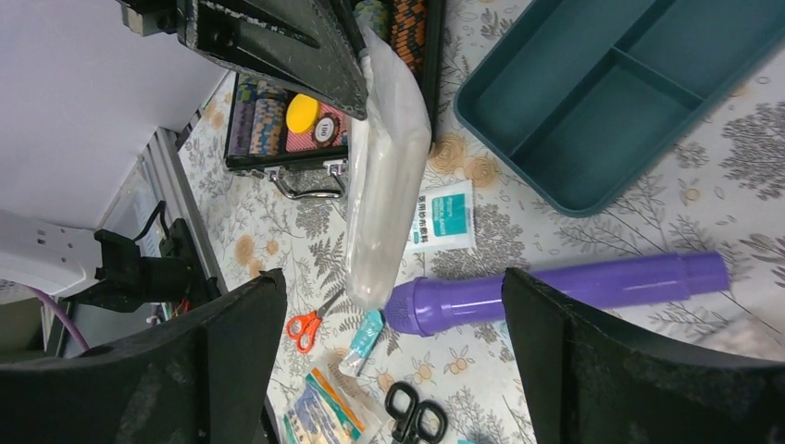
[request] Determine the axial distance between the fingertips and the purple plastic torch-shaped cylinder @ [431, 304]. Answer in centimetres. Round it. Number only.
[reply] 7
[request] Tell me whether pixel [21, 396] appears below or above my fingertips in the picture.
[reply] below
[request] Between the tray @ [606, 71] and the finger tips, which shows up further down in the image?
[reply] the finger tips
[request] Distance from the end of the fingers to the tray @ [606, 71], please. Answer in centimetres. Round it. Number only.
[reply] 26
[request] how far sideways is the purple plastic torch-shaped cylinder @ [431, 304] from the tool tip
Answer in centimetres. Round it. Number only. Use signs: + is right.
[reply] +3
